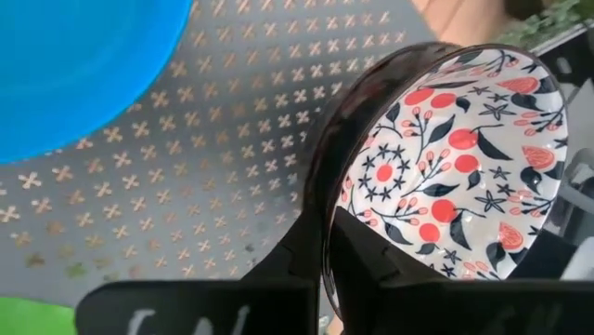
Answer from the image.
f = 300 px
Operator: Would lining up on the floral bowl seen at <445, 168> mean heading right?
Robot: yes
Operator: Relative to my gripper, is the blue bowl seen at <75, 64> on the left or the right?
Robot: left
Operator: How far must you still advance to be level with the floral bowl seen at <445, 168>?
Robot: 2.1 in
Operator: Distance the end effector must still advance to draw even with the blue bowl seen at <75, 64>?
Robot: 0.4 in
